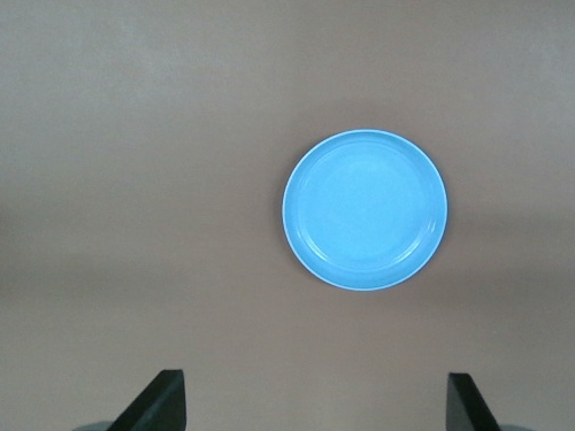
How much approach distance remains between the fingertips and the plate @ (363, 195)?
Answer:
Looks like 39 cm.
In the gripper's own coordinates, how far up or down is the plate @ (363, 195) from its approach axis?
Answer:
It's 4 cm up.
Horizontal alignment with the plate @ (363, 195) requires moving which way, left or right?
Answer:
Easy: right.
